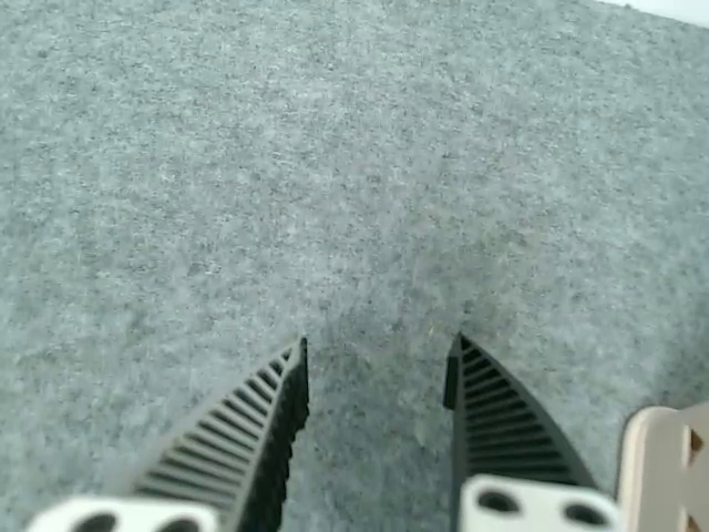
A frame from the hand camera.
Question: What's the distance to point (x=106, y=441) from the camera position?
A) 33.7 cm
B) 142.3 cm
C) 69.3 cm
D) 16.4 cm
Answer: D) 16.4 cm

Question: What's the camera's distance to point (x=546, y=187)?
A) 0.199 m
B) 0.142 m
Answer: A) 0.199 m

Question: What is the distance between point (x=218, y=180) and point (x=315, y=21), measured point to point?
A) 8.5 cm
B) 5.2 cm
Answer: A) 8.5 cm

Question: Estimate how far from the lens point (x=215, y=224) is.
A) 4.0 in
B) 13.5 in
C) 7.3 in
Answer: C) 7.3 in

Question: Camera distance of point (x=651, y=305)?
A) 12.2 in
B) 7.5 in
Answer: B) 7.5 in

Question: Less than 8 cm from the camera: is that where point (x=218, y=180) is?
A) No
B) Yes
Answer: A) No

